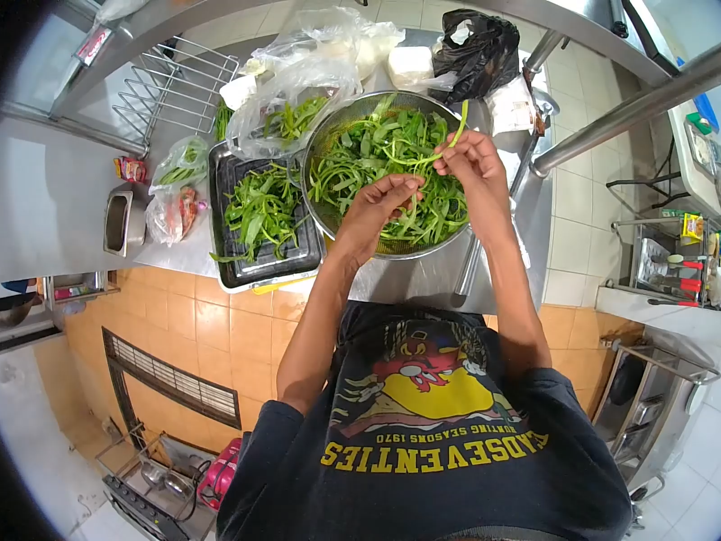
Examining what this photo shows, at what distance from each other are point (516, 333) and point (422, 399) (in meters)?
0.15

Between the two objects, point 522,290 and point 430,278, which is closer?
point 522,290

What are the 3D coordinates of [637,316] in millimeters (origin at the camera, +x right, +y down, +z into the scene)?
(1446, 253, 891)

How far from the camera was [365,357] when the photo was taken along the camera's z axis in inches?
16.18

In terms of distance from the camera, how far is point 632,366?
0.96m

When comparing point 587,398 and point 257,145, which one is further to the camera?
point 587,398

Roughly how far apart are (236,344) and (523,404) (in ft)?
5.38

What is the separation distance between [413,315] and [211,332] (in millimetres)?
1571

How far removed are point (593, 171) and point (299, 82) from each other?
180.3 cm

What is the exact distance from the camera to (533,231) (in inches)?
19.71

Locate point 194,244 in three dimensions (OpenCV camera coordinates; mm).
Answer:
(-429, -66, 617)

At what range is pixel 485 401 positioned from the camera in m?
0.26

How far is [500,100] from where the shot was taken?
1.446 feet

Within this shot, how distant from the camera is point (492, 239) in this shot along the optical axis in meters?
0.29

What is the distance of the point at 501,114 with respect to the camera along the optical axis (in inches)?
17.68

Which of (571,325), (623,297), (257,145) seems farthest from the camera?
(571,325)

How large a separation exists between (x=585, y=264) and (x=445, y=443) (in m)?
1.64

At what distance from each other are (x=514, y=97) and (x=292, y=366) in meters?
0.64

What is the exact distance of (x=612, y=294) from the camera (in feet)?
3.59

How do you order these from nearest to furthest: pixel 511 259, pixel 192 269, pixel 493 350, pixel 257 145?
pixel 511 259 → pixel 493 350 → pixel 257 145 → pixel 192 269

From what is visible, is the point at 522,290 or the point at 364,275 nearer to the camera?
the point at 522,290

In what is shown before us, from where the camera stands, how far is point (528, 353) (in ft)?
1.01

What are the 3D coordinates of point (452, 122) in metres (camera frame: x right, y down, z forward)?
(0.159, -0.269, 0.427)
